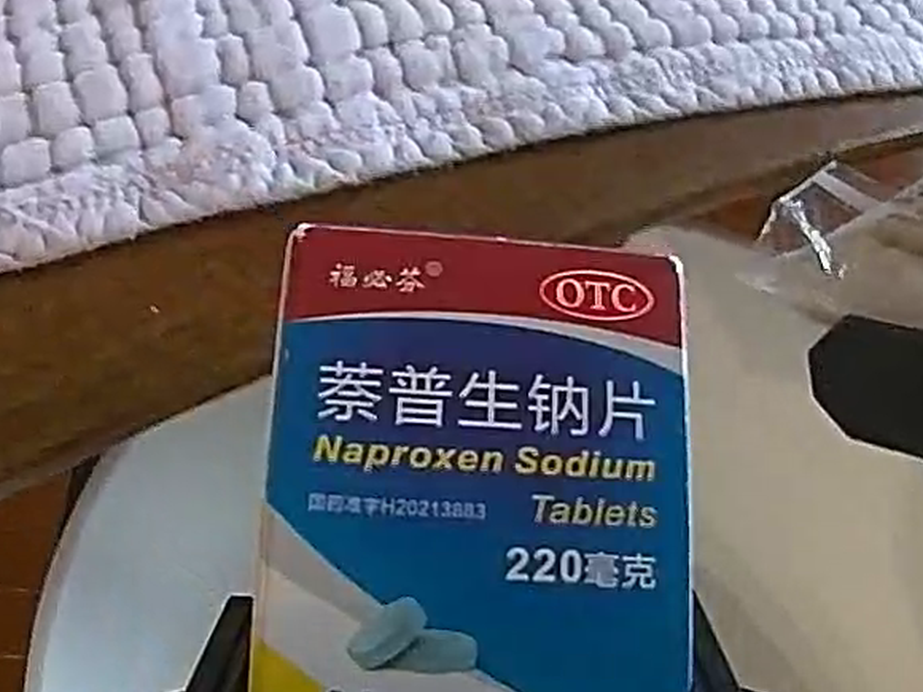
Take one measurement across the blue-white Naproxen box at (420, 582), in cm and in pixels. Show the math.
Physical span ≈ 4.4 cm
Edges: (258, 575), (691, 596)
Span in pixels = √((691 − 258)² + (596 − 575)²) = 434 px
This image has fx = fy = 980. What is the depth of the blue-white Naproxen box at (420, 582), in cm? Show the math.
Distance from the camera = focal length × physical span ÷ span in pixels = 980 × 4.4 ÷ 434 = 9.9 cm
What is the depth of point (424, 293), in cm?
10.4
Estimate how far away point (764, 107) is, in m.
0.19
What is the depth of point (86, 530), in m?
0.20
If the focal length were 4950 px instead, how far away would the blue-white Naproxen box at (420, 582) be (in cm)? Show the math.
Distance from the camera = focal length × physical span ÷ span in pixels = 4950 × 4.4 ÷ 434 = 50.2 cm
